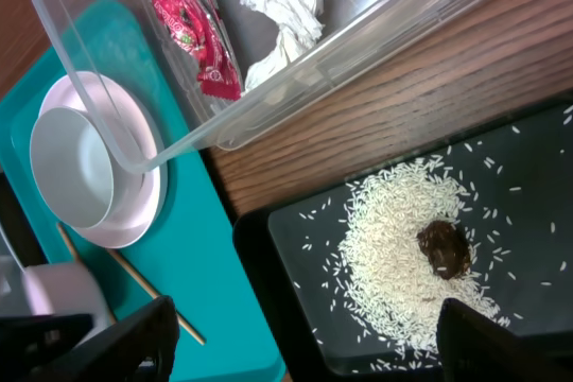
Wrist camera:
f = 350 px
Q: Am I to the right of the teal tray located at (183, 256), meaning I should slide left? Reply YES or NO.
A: YES
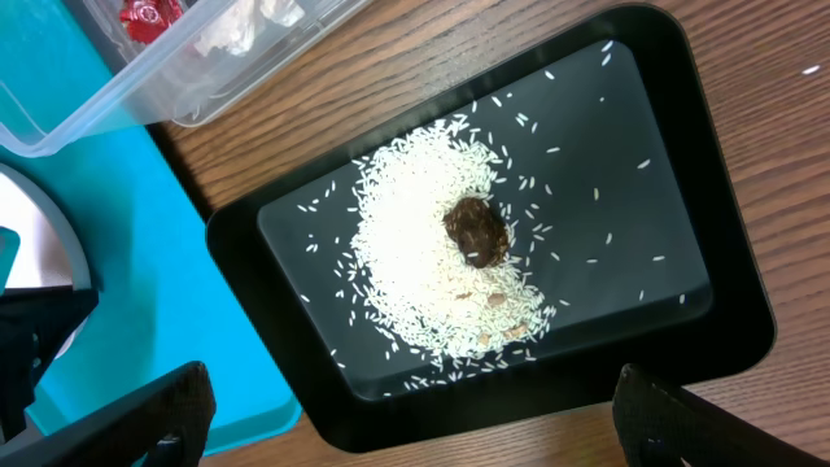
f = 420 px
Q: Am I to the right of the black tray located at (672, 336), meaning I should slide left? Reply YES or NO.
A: NO
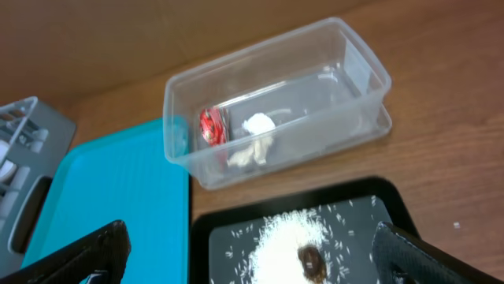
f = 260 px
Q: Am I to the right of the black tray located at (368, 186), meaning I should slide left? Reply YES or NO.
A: NO
